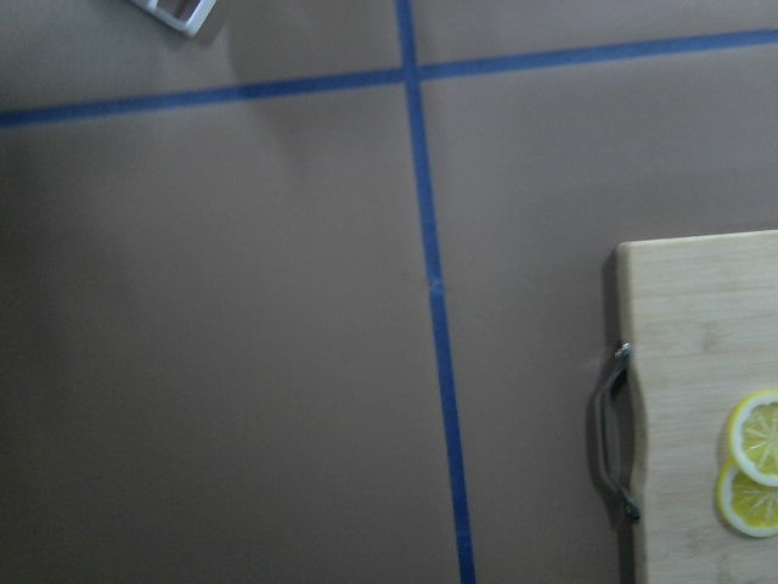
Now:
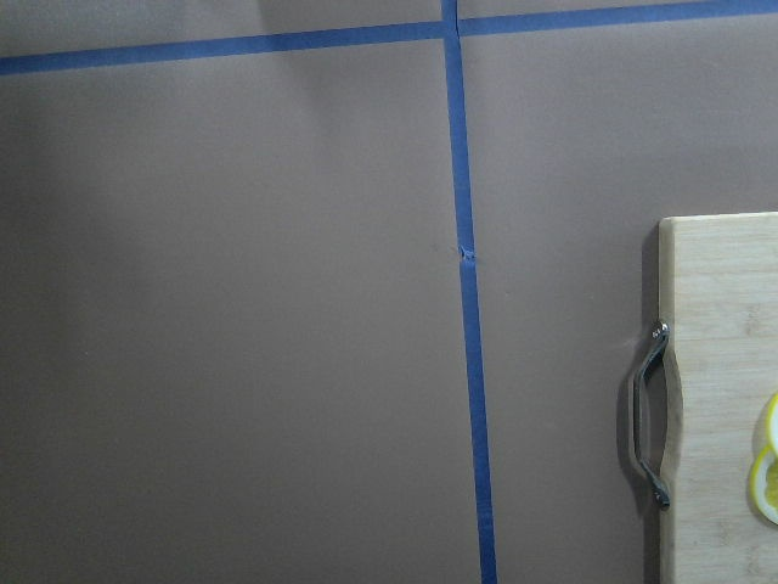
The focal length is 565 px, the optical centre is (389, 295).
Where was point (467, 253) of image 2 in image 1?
[435, 282]
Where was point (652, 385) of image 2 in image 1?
[617, 402]
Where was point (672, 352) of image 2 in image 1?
[635, 370]
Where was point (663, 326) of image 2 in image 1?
[624, 346]
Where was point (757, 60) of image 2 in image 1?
[701, 91]
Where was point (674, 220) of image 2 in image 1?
[629, 245]
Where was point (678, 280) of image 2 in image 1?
[636, 302]
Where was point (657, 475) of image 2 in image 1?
[627, 489]
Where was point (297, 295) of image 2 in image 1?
[275, 328]
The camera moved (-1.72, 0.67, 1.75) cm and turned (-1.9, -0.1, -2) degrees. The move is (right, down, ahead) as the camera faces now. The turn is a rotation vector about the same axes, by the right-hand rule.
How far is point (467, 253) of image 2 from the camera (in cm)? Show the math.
Match in image 1: (435, 282)
Lens distortion: small
Without the rotation = (435, 282) rotated by (1.9, 0.1, 2) degrees = (437, 265)
Shift in x = 437 - 467 = -30 px
Pixels from centre = 437 - 389 = 48 px
Depth = (focal length · move right - pixels from centre · move ahead) / shift = (565 · (-1.72) - 48 · 1.75) / (-30) = (-971.8 - 84) / (-30) = -1055.8 / (-30) = 35.2 cm
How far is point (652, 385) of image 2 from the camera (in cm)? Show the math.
Match in image 1: (617, 402)
Lens distortion: small
Without the rotation = (617, 402) rotated by (1.9, 0.1, 2) degrees = (613, 391)
Shift in x = 613 - 652 = -39 px
Pixels from centre = 613 - 389 = 224 px
Depth = (focal length · move right - pixels from centre · move ahead) / shift = (565 · (-1.72) - 224 · 1.75) / (-39) = (-971.8 - 392) / (-39) = -1363.8 / (-39) = 35.0 cm
